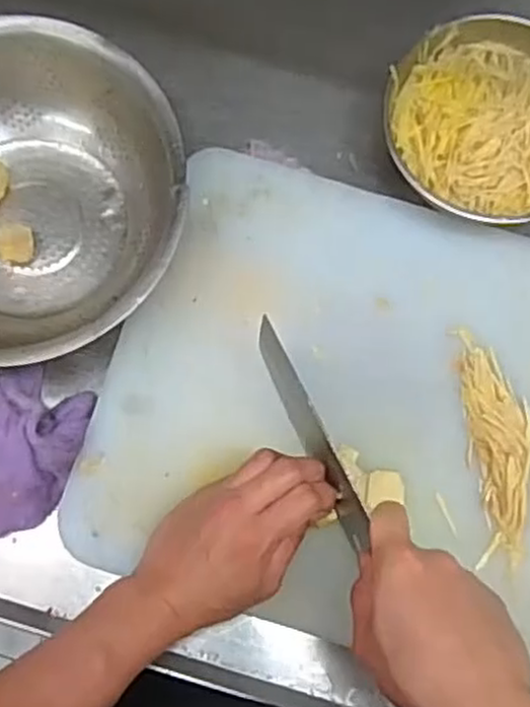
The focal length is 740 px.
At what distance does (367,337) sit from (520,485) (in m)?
0.16

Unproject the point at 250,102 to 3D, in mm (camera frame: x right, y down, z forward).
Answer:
(-12, -220, 676)

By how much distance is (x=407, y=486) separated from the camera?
555 mm

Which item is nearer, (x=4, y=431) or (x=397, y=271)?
(x=4, y=431)

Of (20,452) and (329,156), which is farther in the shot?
(329,156)

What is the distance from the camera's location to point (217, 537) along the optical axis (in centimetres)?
46.9

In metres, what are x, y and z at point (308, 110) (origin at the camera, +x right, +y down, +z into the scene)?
(0.039, -0.213, 0.673)

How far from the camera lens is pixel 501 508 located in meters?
0.54

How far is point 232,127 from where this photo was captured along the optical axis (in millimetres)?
664

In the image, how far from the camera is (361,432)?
1.887 ft

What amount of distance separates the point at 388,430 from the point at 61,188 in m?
0.33

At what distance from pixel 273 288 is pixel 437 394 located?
153 mm

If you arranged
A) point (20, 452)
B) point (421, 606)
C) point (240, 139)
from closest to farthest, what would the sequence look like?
point (421, 606)
point (20, 452)
point (240, 139)

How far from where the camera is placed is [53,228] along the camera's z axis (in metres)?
0.62

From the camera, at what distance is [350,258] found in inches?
23.60

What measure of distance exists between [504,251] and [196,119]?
286 millimetres

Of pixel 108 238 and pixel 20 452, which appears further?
pixel 108 238

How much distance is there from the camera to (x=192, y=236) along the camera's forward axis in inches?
23.54

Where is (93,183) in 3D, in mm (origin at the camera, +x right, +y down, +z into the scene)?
(-142, -140, 627)

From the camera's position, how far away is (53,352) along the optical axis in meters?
0.53

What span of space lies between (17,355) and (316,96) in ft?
1.16

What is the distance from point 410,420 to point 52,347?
274 mm

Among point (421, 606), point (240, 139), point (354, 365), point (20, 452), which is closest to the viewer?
point (421, 606)
